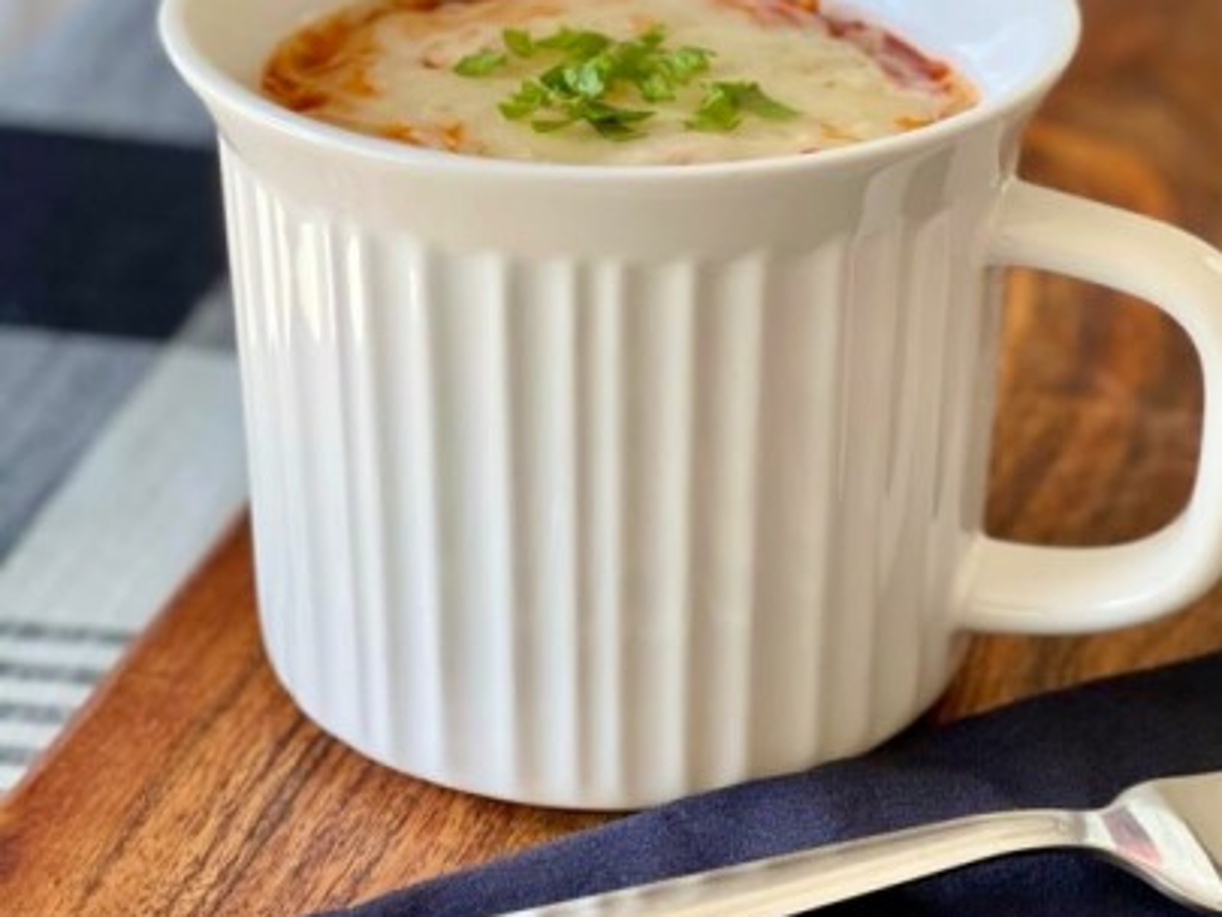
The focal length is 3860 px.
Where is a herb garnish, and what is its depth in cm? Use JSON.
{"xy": [614, 82], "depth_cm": 48.5}
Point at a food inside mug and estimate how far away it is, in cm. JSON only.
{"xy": [614, 73], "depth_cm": 48.6}
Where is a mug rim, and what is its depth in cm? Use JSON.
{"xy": [592, 167], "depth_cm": 45.2}
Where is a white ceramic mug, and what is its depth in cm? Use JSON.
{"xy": [662, 354], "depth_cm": 46.5}
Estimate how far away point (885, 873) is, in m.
0.47
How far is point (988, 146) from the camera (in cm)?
46.8
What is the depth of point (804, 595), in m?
0.49
